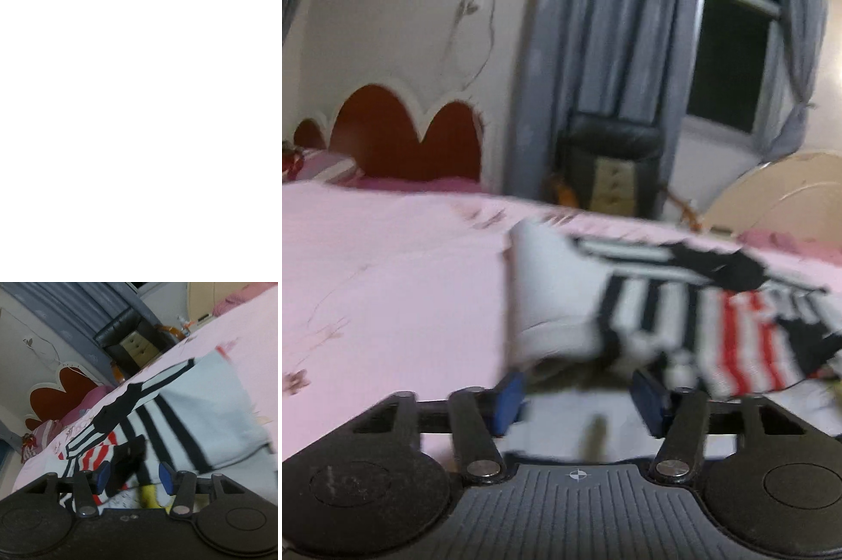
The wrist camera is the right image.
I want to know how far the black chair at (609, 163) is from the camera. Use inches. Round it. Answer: 50 in
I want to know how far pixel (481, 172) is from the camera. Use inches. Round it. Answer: 59 in
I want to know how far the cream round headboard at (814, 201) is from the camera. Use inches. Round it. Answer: 58 in
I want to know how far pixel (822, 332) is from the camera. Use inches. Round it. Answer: 11 in
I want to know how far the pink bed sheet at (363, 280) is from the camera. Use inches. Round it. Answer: 10 in
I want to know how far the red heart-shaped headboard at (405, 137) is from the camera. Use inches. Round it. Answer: 55 in
